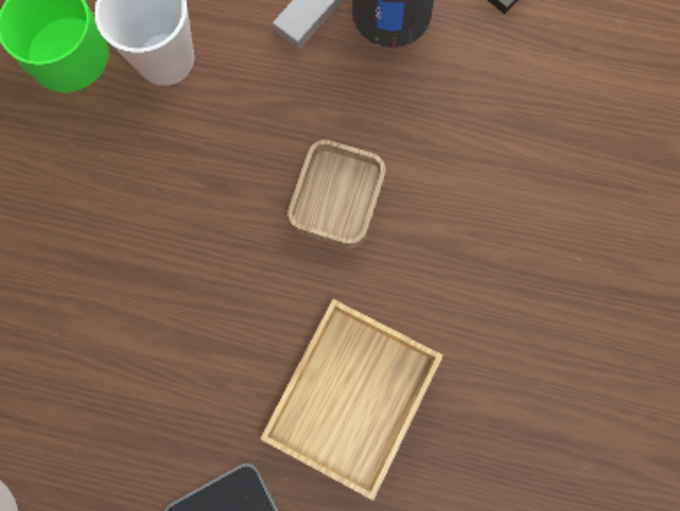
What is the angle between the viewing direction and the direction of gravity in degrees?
around 11°
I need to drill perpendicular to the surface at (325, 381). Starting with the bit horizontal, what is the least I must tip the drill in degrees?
around 90°
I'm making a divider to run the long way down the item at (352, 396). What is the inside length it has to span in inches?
around 4.1 inches
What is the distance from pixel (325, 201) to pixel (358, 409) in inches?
around 6.3 inches
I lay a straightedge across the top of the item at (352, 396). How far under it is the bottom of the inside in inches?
around 1.0 inches
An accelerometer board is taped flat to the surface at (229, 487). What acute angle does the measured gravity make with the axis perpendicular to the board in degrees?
around 1°
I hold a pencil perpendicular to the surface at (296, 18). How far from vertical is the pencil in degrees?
around 0°
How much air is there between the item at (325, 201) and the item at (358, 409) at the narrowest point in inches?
around 1.8 inches
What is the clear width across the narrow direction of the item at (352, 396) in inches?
around 3.2 inches
